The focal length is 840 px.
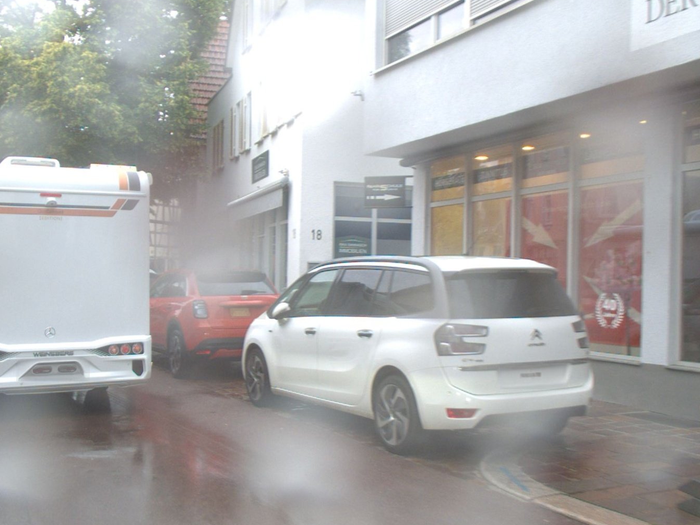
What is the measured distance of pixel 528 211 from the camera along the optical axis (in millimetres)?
11669

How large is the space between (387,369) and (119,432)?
3196 millimetres

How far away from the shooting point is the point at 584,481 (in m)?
6.89

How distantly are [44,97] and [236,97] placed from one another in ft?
19.1

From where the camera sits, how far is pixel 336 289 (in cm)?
826

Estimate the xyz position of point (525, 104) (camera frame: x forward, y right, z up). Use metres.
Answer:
(9.97, 2.03, 1.75)

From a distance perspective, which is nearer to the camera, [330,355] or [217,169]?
[330,355]

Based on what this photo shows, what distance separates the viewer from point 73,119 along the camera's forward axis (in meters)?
20.5

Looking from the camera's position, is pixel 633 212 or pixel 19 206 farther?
pixel 633 212

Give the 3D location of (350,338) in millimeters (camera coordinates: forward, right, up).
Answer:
(7950, 0, -683)

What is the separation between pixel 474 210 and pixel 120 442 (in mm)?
6317

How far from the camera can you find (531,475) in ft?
22.2

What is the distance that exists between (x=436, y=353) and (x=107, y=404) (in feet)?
12.8

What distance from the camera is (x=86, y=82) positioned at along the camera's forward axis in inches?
780

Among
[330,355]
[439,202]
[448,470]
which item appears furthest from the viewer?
[439,202]

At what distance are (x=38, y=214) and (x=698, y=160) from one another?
6.91 metres

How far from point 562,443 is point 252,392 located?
154 inches

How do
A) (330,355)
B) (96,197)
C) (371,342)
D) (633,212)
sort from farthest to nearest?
(633,212)
(96,197)
(330,355)
(371,342)

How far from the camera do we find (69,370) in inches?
338

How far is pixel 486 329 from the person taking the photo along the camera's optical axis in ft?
22.7

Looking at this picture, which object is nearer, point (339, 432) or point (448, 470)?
point (448, 470)

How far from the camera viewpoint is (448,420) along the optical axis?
6.81m

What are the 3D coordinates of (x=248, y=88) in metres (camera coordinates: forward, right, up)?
(22.68, -2.74, 4.48)
